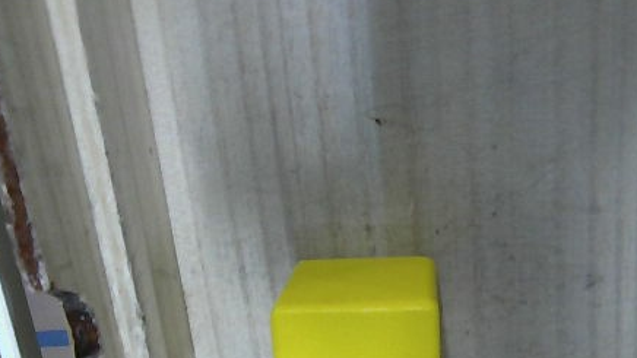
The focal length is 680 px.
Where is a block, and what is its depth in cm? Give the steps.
Position in the image: (354, 320)
Endpoints: (273, 353), (439, 353)
Size in the image = 439 − 273 = 166 px
Real size ≈ 4.8 cm
Distance from the camera = focal length × real size ÷ size in the image = 680 × 4.8 ÷ 166 = 19.7 cm
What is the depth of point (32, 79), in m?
0.177
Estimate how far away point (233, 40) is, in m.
0.221
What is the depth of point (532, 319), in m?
0.239
